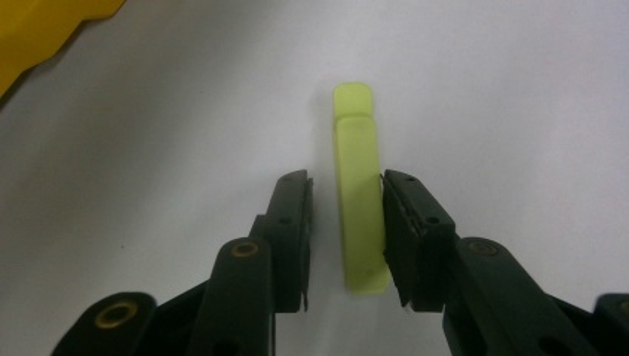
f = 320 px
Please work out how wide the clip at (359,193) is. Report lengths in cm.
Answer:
1.2 centimetres
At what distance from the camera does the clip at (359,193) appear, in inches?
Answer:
3.5 inches
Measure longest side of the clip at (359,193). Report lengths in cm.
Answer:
6.1 centimetres
